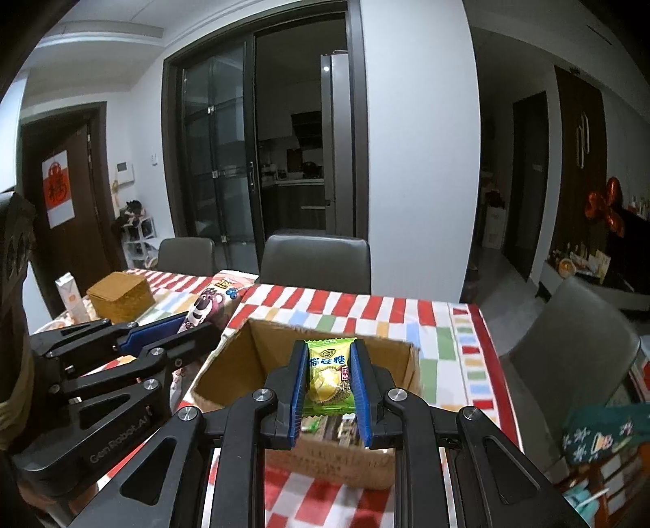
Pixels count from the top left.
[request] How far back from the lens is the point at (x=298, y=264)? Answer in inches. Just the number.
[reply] 32.9
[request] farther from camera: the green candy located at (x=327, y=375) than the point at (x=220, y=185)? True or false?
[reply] False.
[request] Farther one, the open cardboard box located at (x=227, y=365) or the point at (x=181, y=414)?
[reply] open cardboard box located at (x=227, y=365)
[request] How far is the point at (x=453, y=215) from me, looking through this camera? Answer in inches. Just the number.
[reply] 47.6
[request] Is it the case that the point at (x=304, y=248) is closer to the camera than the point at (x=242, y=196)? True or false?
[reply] True.
